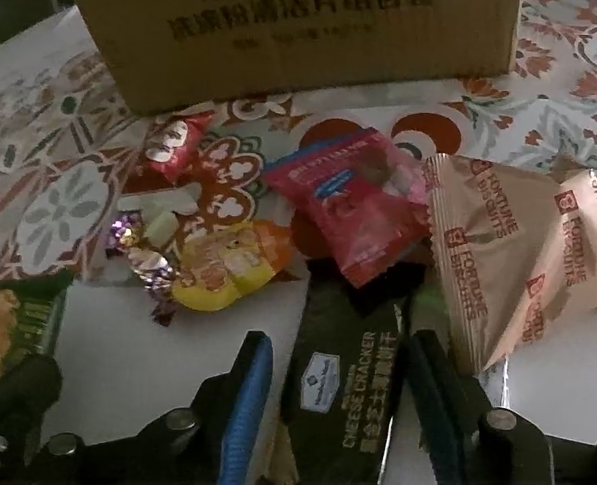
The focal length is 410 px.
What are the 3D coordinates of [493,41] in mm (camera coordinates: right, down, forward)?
(97, -103, 175)

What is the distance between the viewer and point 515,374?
0.368ft

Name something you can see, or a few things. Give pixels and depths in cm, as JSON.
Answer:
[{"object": "yellow packet", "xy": [227, 263], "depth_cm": 14.1}, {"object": "red packet", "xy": [361, 203], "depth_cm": 13.6}, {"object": "black cheese cracker pack", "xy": [341, 411], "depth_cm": 10.8}]

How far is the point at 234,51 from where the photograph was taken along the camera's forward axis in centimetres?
19.9

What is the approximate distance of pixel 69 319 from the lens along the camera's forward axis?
0.165 m

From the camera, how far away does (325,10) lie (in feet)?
0.575

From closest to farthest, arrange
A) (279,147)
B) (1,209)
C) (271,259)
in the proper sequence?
(271,259) < (279,147) < (1,209)

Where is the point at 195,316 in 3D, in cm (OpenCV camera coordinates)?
(-3.9, 2.8, 15.2)

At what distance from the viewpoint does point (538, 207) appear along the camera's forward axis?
9.8cm

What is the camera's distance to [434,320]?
12.2cm

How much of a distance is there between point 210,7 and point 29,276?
0.168 meters

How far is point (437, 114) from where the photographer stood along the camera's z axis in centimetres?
18.8

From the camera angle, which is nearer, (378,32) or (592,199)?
(592,199)

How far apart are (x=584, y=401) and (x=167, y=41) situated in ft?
0.801

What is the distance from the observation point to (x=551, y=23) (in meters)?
0.226

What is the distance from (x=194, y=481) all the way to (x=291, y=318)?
81 millimetres

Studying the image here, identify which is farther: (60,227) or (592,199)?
(60,227)

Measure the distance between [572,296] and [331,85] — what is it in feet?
0.545
